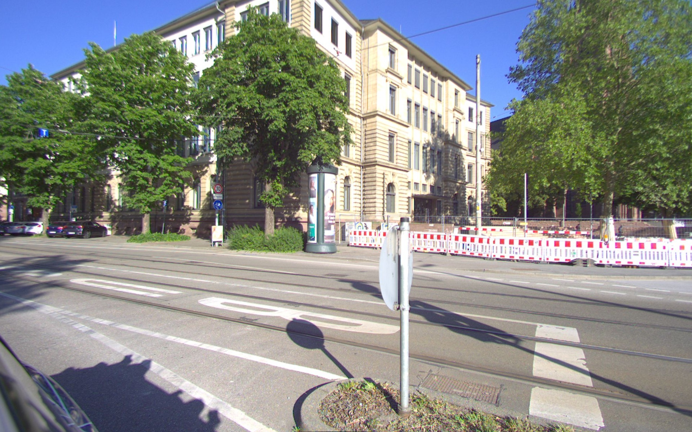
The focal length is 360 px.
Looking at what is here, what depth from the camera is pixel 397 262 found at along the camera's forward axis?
49.6 ft

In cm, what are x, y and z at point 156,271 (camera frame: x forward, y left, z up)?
(1096, 560, -168)

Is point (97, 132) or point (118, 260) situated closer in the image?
point (118, 260)

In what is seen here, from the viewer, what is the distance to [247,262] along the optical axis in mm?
14248

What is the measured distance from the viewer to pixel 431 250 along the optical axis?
19091mm

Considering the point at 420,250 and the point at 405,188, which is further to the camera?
the point at 405,188

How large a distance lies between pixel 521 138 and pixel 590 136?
427cm

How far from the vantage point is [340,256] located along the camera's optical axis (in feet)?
55.7

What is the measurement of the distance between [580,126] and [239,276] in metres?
25.0

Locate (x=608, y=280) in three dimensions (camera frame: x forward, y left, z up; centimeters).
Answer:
(1062, -791, -188)

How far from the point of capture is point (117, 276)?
397 inches

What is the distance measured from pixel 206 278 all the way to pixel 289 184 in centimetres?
1132

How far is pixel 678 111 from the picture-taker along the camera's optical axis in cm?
2059

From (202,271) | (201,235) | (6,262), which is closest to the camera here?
(202,271)

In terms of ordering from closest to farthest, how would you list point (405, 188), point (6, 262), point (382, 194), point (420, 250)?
point (6, 262) → point (420, 250) → point (382, 194) → point (405, 188)

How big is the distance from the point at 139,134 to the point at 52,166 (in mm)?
12250

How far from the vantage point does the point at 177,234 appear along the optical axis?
3255 centimetres

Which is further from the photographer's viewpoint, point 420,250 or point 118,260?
point 420,250

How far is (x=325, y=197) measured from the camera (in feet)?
59.7

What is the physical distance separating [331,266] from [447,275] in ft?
14.3

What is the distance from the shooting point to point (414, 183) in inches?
1535

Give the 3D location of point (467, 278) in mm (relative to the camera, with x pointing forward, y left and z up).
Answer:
(10430, -3683, -1804)

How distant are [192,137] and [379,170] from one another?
16.2 metres
